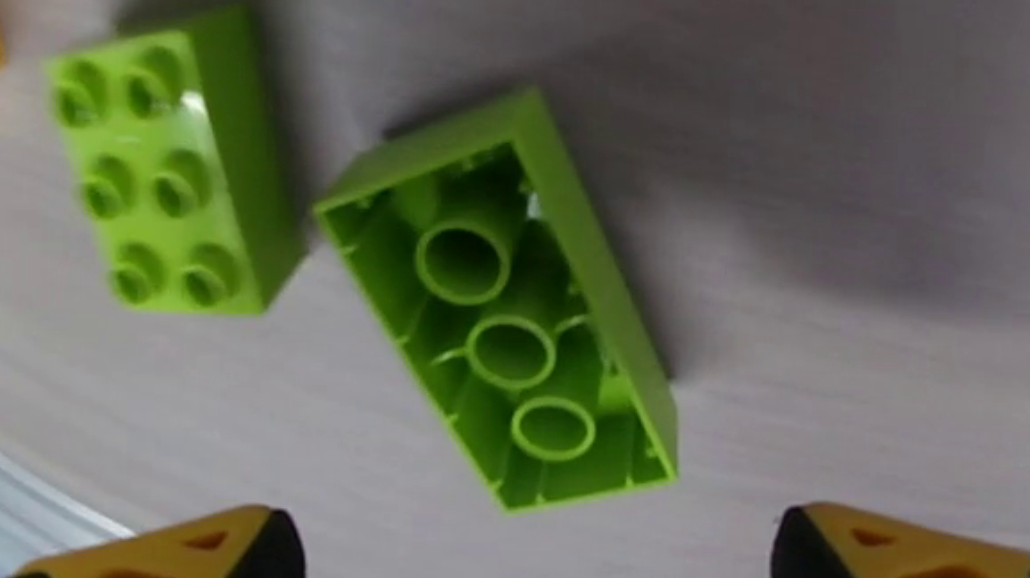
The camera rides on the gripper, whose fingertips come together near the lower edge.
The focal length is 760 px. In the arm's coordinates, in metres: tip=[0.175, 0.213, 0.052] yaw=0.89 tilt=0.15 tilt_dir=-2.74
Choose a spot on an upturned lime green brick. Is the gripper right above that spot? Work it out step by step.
Upturned lime green brick: at (502, 327)
Spot straight below the gripper: (586, 435)
Gap right in the picture ≈ -0.012 m
Gap up in the picture ≈ 0.017 m
Picture right, in the arm's axes = (cos(yaw), sin(yaw)) = (cos(0.89), sin(0.89)) = (0.629, 0.777)
Picture up, in the arm's axes = (-sin(yaw), cos(yaw)) = (-0.777, 0.629)
Move = gap right × picture right + gap up × picture up = -0.012 × (0.629, 0.777) + 0.017 × (-0.777, 0.629) = (-0.021, 0.001) m
New position = tip + move = (0.175, 0.213) + (-0.021, 0.001) = (0.154, 0.214) m
Length of the move = √((-0.021)² + 0.001²) = 0.021 m
Lined up (within 0.02 m)? 0.021 ≥ 0.02, so no
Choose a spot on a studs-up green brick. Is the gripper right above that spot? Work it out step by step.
Studs-up green brick: at (174, 165)
Spot straight below the gripper: (586, 435)
Gap right in the picture ≈ -0.061 m
Gap up in the picture ≈ 0.043 m
Picture right, in the arm's axes = (cos(yaw), sin(yaw)) = (cos(0.89), sin(0.89)) = (0.629, 0.777)
Picture up, in the arm's axes = (-sin(yaw), cos(yaw)) = (-0.777, 0.629)
Move = gap right × picture right + gap up × picture up = -0.061 × (0.629, 0.777) + 0.043 × (-0.777, 0.629) = (-0.072, -0.020) m
New position = tip + move = (0.175, 0.213) + (-0.072, -0.020) = (0.103, 0.193) m
Length of the move = √((-0.072)² + (-0.020)²) = 0.075 m
Lined up (within 0.02 m)? 0.075 ≥ 0.02, so no
